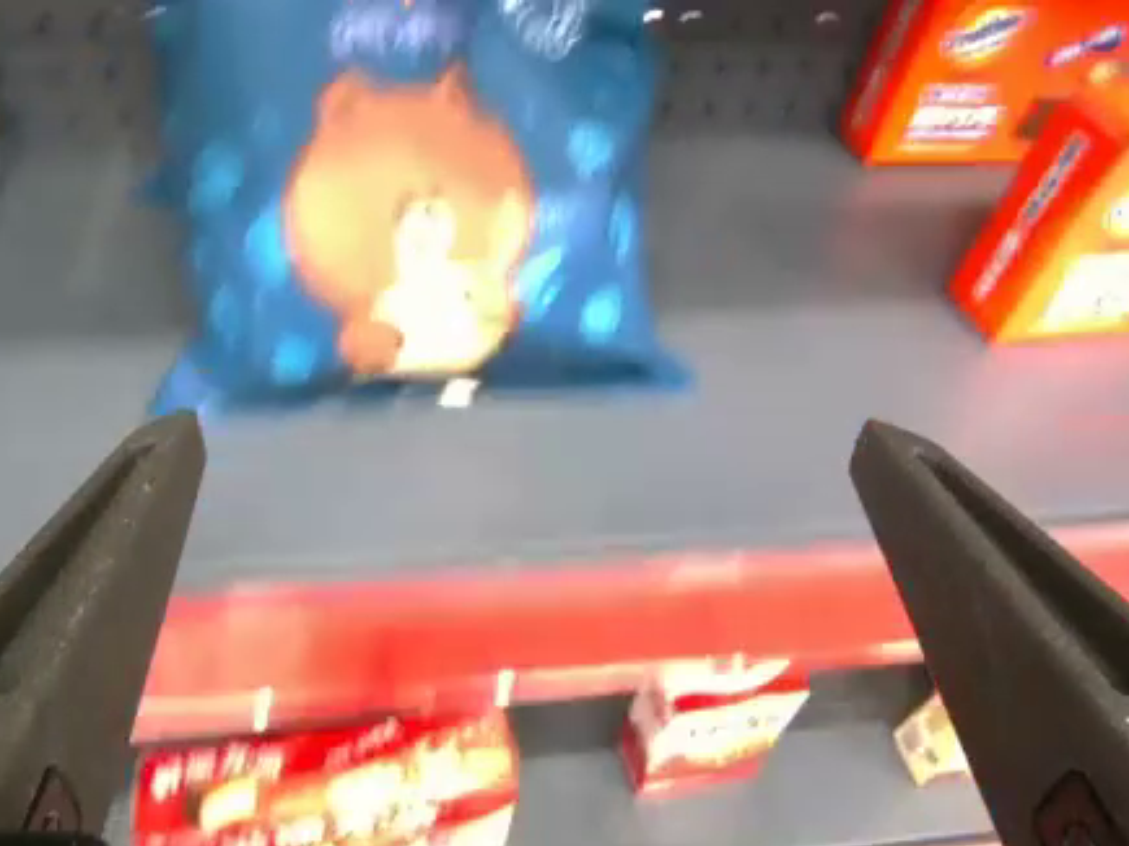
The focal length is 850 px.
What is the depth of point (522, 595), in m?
0.285
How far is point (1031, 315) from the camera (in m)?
0.352
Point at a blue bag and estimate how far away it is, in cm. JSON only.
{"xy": [406, 133], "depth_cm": 30.0}
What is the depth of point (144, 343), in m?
0.361
